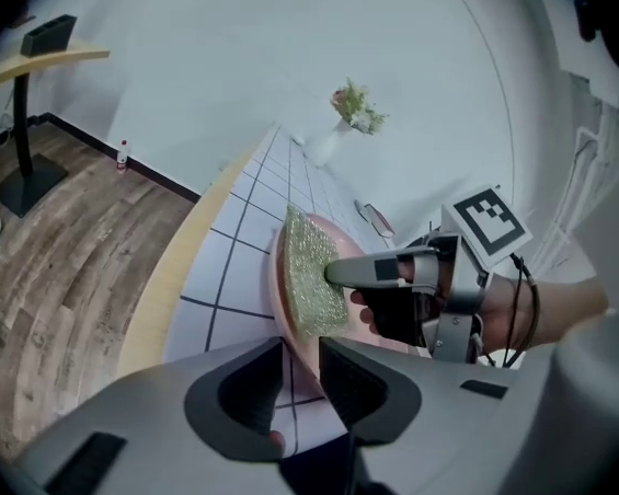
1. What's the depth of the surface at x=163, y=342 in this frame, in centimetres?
That's 6.5 centimetres.
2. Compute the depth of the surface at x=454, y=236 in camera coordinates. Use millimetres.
Estimated at 102 millimetres.
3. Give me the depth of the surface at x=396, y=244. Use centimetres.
146.5 centimetres.
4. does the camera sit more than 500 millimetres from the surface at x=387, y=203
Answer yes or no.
yes
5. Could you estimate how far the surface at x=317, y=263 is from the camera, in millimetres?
The surface at x=317, y=263 sits about 171 millimetres away.
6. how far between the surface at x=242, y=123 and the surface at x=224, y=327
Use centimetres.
The distance is about 96.3 centimetres.
